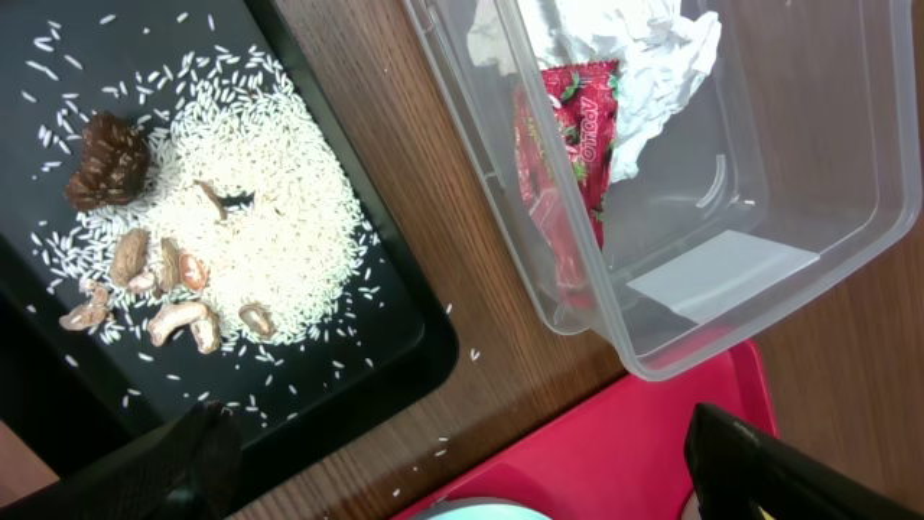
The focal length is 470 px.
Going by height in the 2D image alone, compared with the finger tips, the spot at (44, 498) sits lower.
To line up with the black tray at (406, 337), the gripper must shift left.
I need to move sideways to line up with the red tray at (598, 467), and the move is 100 mm right.
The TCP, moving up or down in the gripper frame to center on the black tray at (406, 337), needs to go 92 mm down.
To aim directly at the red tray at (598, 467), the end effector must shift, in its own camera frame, down.
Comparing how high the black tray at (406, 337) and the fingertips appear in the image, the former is higher.
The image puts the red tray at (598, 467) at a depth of 345 mm.
